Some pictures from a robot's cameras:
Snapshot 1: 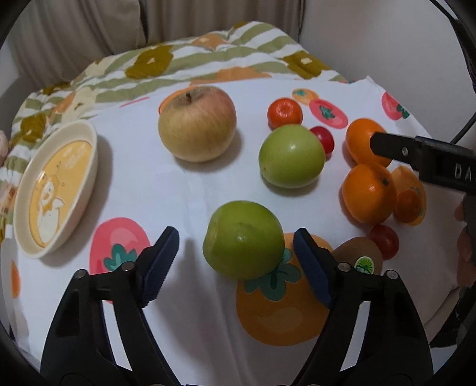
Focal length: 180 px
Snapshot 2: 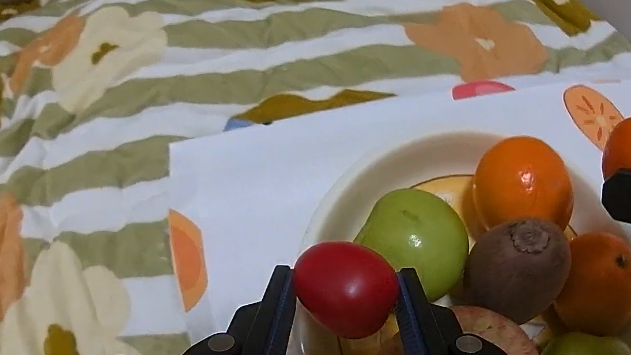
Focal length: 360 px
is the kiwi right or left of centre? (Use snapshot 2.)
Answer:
right
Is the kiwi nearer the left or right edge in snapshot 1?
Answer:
right
